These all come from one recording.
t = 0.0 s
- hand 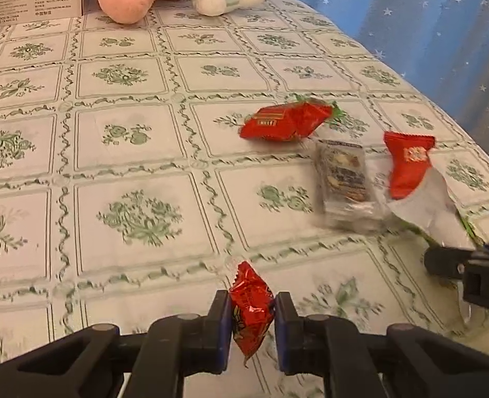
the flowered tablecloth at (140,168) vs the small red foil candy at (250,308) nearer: the small red foil candy
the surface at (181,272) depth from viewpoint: 21.5 cm
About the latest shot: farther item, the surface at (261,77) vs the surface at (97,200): the surface at (261,77)
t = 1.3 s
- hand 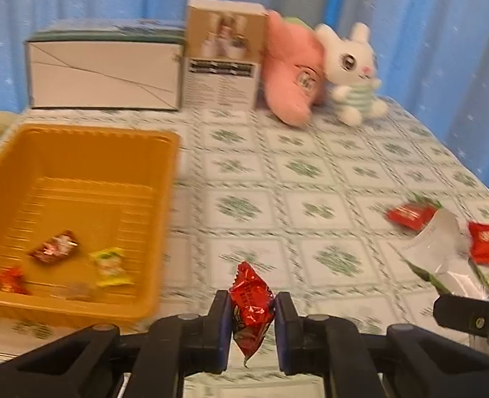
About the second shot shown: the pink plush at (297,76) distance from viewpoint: 66.7 cm
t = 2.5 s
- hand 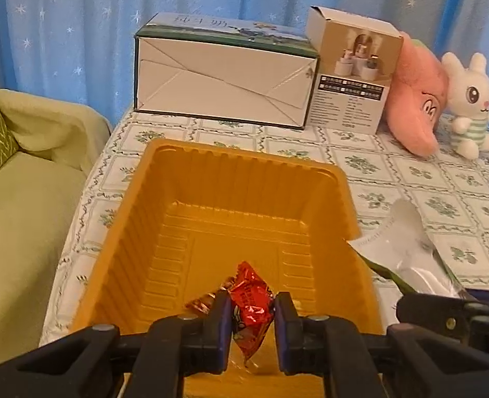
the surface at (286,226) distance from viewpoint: 42.8 cm
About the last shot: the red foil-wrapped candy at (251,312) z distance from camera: 14.3 cm
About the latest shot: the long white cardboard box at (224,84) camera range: 56.5 cm
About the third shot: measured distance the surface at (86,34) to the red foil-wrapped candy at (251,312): 105.7 cm
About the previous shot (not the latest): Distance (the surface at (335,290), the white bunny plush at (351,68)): 42.8 cm
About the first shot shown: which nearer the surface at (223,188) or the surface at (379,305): the surface at (379,305)
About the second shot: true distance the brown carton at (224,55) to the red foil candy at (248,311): 56.3 cm
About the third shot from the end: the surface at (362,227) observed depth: 25.7 cm
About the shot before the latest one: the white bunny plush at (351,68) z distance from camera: 64.3 cm
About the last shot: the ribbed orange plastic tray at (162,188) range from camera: 40.7 cm
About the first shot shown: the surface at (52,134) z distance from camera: 27.8 cm
